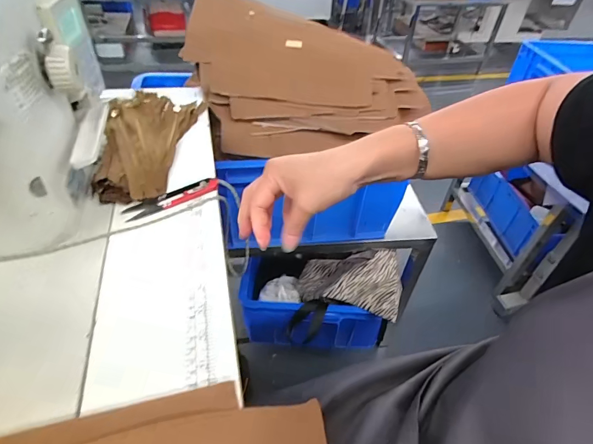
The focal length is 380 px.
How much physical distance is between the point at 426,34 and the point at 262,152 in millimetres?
2341

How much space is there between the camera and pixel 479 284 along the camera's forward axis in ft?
4.366

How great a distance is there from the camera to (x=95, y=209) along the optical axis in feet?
1.340

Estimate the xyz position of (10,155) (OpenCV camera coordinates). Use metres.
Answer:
(-0.223, -0.051, 0.305)

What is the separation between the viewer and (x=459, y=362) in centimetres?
40.5

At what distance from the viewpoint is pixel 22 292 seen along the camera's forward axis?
12.86 inches

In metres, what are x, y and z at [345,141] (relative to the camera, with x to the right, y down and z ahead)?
(0.086, -0.140, 0.655)

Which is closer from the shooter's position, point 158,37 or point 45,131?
point 45,131

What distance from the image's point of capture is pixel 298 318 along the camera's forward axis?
0.825 metres

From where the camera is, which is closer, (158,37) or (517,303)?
(517,303)

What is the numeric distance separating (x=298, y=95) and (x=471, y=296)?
1057mm

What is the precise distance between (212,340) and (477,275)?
49.98 inches

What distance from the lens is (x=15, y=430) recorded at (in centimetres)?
25.1

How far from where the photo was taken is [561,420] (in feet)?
0.692

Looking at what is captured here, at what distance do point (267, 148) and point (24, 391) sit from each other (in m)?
0.479

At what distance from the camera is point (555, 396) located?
0.715 feet

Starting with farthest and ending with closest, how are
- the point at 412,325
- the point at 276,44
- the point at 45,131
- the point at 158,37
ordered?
the point at 158,37
the point at 412,325
the point at 276,44
the point at 45,131

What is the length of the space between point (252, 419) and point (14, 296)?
22.8cm

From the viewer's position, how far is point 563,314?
231mm

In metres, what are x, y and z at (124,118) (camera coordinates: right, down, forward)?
(-0.226, -0.135, 0.509)

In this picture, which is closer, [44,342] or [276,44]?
[44,342]

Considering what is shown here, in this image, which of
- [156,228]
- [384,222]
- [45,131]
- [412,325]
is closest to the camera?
[45,131]

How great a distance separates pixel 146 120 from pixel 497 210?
47.13 inches
